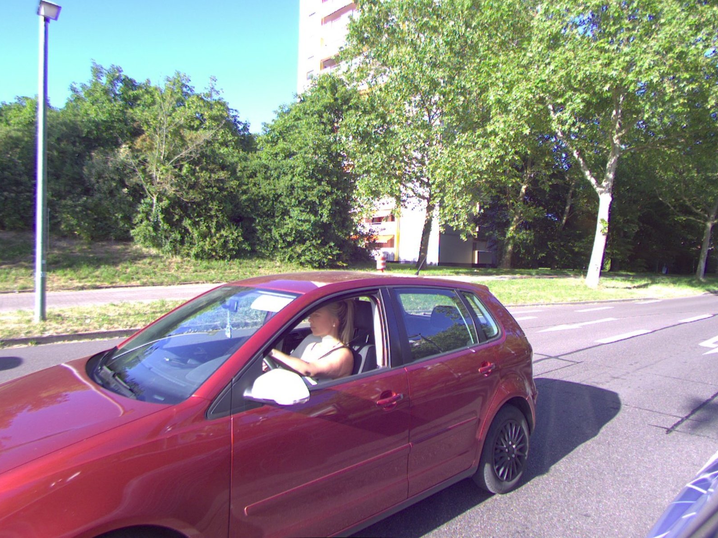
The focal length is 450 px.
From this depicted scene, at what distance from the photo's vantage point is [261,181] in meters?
22.3

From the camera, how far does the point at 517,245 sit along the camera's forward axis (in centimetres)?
3861

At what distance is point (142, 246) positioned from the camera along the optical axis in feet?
61.4

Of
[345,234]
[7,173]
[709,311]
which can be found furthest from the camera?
[345,234]

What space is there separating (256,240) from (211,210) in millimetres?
2600

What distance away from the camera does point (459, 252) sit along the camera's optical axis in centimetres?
4793

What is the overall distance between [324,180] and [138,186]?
29.3 ft

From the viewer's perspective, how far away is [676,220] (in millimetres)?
48013

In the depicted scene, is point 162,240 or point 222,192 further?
point 222,192

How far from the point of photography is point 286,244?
22.1 meters

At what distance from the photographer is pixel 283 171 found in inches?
914

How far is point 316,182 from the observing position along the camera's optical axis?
2283cm

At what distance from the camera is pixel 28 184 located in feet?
58.6

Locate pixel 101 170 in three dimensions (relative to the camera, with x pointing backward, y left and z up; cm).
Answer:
(-1889, 1118, 412)

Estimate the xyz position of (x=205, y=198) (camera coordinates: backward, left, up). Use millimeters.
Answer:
(-20519, 7199, 3166)

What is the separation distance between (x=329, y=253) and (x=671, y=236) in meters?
43.2

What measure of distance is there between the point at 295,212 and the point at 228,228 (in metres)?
3.35

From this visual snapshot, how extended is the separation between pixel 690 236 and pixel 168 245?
6191 cm

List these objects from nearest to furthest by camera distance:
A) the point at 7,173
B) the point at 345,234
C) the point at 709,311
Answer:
the point at 709,311 < the point at 7,173 < the point at 345,234

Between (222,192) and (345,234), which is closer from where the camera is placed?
(222,192)

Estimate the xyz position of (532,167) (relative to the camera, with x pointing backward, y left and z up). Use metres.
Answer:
(-36.04, -13.83, 7.85)

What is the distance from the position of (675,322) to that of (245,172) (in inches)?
722

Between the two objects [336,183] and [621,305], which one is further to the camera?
[336,183]
